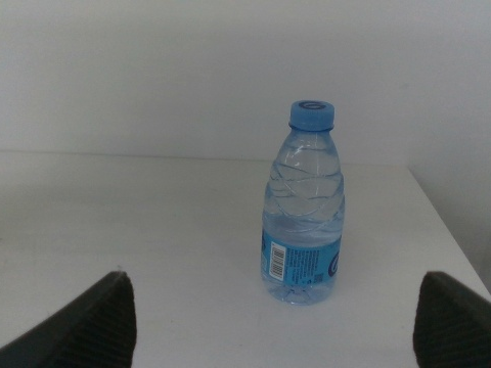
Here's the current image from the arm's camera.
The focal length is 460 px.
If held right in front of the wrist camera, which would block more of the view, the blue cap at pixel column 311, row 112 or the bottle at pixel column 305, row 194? the bottle
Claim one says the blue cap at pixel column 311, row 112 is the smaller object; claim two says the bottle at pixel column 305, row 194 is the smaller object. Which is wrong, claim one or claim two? claim two
